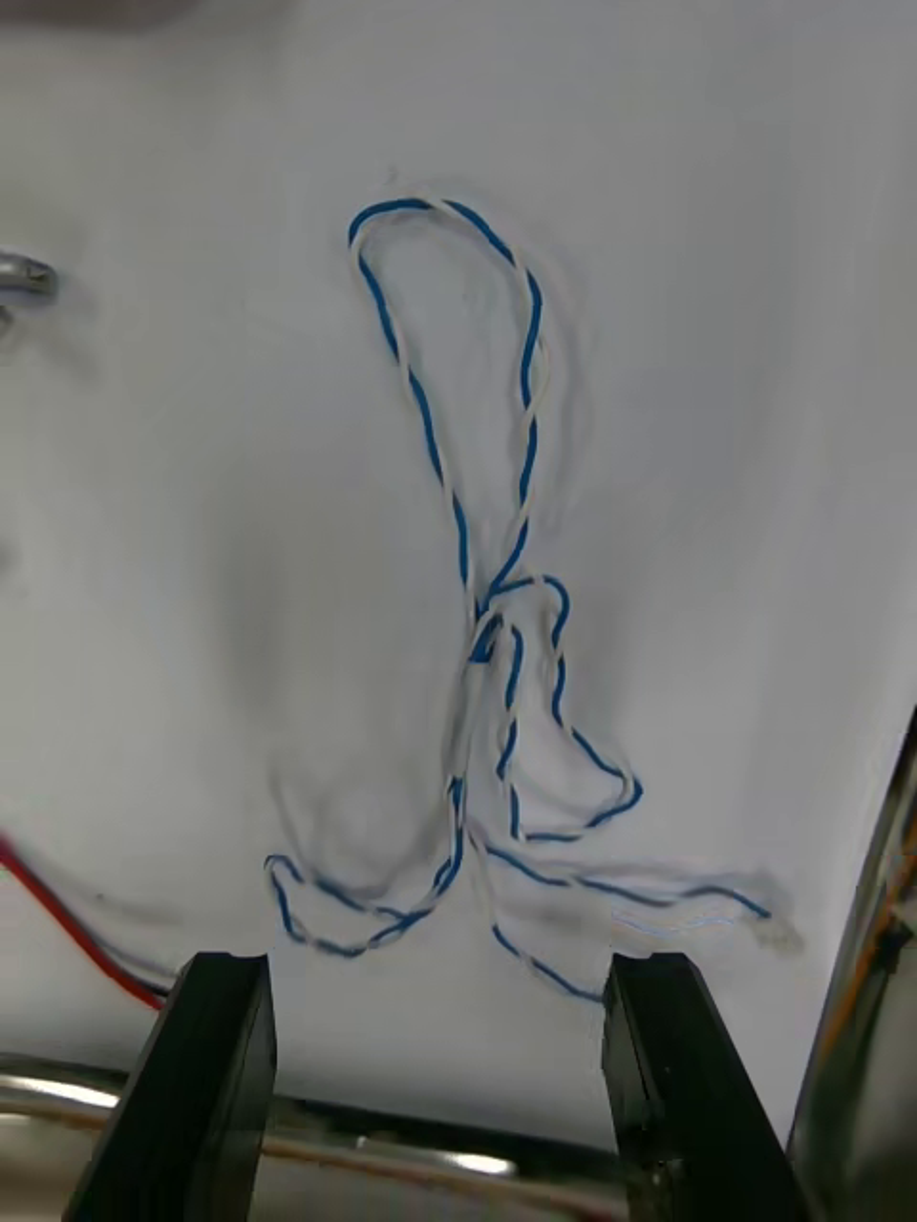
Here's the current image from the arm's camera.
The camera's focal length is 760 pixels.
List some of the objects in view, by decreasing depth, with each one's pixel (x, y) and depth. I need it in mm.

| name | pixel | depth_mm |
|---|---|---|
| silver metal object | [52, 1114] | 161 |
| red wire | [48, 904] | 154 |
| blue and white wire | [493, 632] | 125 |

